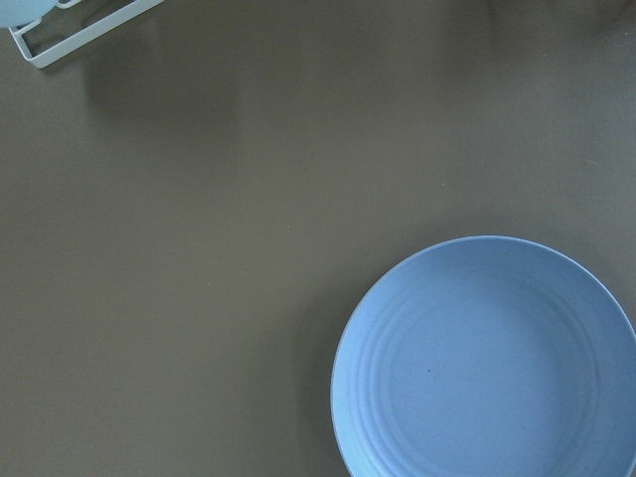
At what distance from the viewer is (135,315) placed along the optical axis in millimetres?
353

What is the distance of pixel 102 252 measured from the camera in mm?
356

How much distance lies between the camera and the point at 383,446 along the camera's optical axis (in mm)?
339

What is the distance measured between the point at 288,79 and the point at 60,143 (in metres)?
0.19

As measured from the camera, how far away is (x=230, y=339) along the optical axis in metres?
0.35

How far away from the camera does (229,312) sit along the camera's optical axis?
354 millimetres

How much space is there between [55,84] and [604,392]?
48.2cm

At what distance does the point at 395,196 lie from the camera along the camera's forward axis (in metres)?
0.36

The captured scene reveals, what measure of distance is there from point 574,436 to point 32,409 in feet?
1.33

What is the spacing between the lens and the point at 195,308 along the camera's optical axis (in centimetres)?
35.4

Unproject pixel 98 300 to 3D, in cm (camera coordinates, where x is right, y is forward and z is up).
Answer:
(-16.8, 35.4, -4.5)

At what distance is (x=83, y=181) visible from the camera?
359mm

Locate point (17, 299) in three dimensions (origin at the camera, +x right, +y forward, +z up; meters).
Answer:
(-0.231, 0.354, -0.045)

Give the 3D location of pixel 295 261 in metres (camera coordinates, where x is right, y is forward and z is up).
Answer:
(-0.018, 0.357, -0.016)

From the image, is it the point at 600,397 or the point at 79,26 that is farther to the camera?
the point at 79,26

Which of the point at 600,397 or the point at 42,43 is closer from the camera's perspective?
the point at 600,397

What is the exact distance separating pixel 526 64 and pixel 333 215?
0.19 meters

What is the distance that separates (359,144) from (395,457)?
0.24 m

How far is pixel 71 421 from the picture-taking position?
0.35 meters

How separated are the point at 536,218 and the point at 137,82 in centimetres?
33.0
